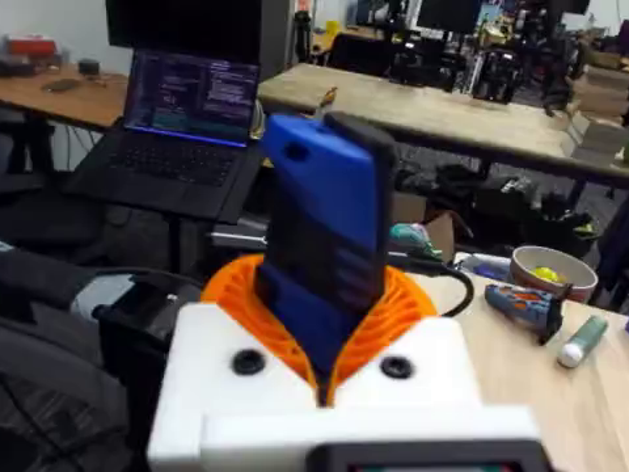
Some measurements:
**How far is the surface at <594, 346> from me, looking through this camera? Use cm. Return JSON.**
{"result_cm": 71.5}

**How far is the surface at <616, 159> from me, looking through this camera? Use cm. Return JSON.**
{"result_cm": 192.6}

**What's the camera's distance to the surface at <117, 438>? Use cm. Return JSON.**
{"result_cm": 138.8}

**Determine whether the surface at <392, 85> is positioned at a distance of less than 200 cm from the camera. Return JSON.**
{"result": false}

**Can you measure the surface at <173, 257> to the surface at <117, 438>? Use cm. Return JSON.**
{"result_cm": 64.5}

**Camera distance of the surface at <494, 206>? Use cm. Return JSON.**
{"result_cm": 252.8}

